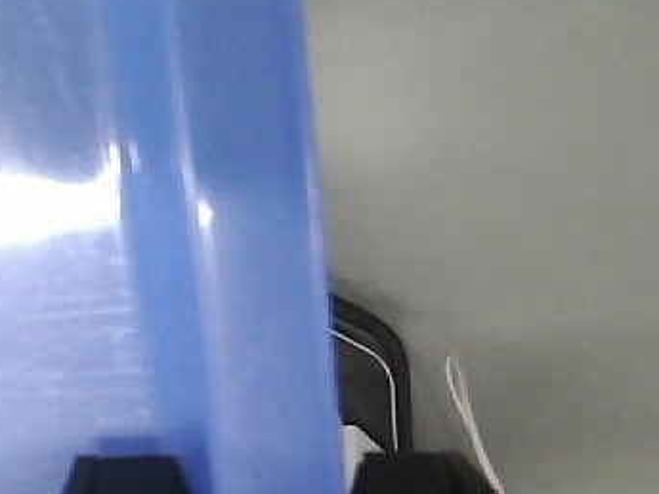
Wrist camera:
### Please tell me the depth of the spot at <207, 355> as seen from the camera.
4.3 in

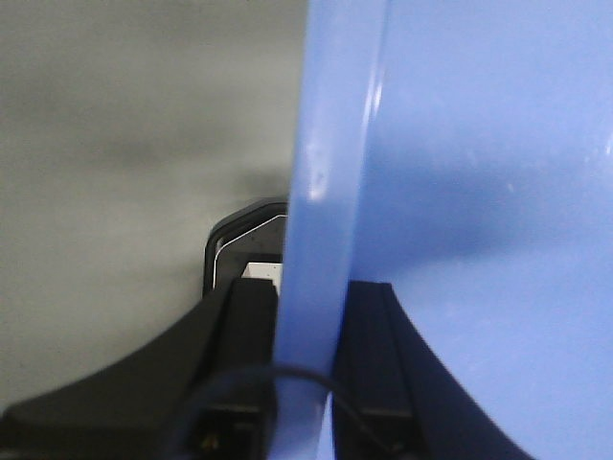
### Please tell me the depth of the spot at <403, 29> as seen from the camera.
4.9 in

